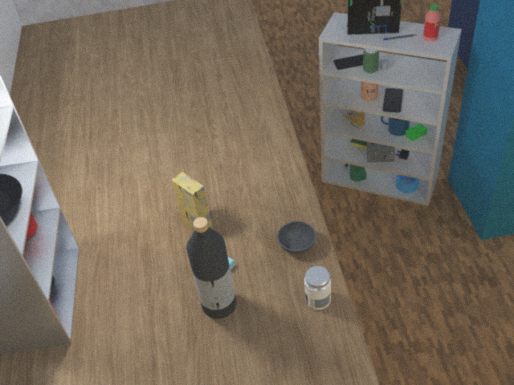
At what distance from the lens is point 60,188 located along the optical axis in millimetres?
1935

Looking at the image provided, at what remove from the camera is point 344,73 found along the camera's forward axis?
2.62 m

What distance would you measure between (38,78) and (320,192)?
1.39 meters

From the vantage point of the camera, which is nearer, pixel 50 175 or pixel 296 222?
pixel 296 222

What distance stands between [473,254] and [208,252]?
67.08 inches

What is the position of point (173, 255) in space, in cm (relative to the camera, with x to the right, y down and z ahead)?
(-22.7, 17.0, 171.4)

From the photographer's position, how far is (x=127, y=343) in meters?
1.53

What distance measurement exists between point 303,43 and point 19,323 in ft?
9.57

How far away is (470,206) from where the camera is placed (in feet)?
9.28

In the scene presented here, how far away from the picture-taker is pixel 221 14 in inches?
101.04

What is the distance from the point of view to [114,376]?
1477 mm

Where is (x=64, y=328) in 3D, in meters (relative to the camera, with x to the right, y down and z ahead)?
(-0.477, 0.338, 1.573)

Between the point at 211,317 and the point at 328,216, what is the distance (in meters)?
1.48

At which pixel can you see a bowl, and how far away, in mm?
[296,237], 1712 mm

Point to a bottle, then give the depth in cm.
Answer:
[211, 270], 142.2 cm

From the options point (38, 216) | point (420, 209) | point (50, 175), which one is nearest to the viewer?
point (38, 216)

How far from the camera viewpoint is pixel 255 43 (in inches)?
94.24

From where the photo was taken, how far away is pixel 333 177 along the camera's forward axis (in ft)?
10.20

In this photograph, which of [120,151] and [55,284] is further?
[120,151]
